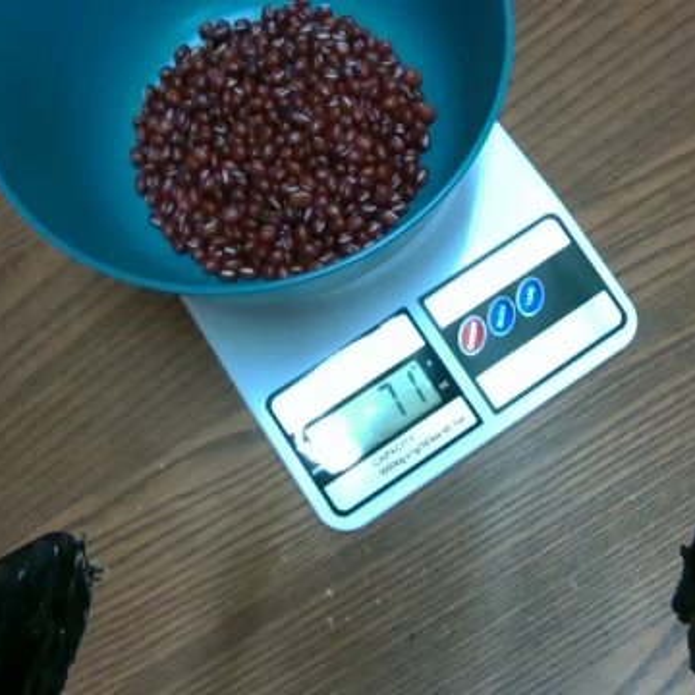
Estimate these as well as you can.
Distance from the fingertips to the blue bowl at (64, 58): 219 millimeters.
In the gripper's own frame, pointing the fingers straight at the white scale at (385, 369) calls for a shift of 3 millimeters to the left and 45 millimeters down.
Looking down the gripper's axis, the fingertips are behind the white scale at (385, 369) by 150 millimeters.
